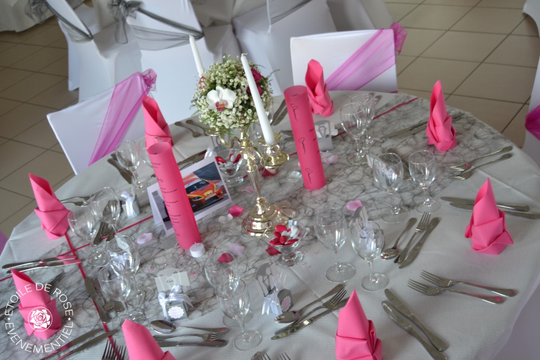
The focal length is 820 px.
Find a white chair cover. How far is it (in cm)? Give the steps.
Position in the image: (339, 55)
Edge pixels: (290, 49), (394, 62)
Size in pixels = √((394 - 290)² + (62 - 49)²) = 105 px
Real size ≈ 34.1 cm
Depth = focal length · real size / size in pixels = 820 · 34.1 / 105 = 266.3 cm
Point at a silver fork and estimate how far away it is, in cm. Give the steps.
Position in the image: (440, 291)
Edge pixels: (407, 284), (503, 300)
Size in pixels = √((503 - 407)² + (300 - 284)²) = 97 px
Real size ≈ 21.2 cm
Depth = focal length · real size / size in pixels = 820 · 21.2 / 97 = 179.2 cm
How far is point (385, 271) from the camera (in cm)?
186.4
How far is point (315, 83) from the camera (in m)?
2.470
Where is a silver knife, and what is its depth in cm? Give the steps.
Position in the image: (499, 204)
Edge pixels: (441, 197), (529, 208)
Size in pixels = √((529 - 441)² + (208 - 197)²) = 89 px
Real size ≈ 21.0 cm
Depth = focal length · real size / size in pixels = 820 · 21.0 / 89 = 193.5 cm
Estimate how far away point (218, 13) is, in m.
3.762
